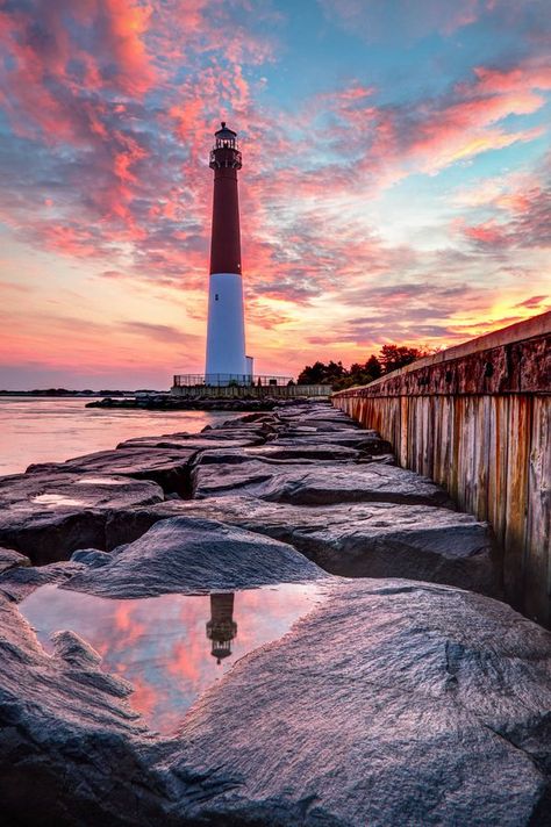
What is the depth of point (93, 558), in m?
2.426
